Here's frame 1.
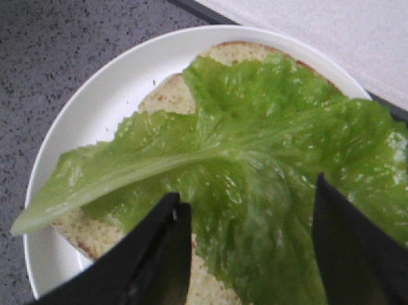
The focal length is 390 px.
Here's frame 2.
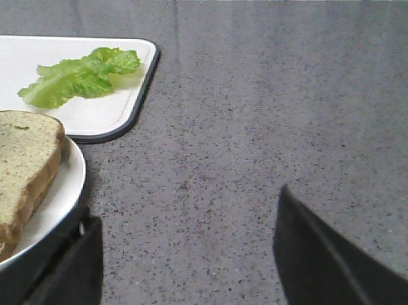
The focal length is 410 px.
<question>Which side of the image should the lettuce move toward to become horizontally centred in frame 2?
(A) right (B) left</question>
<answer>A</answer>
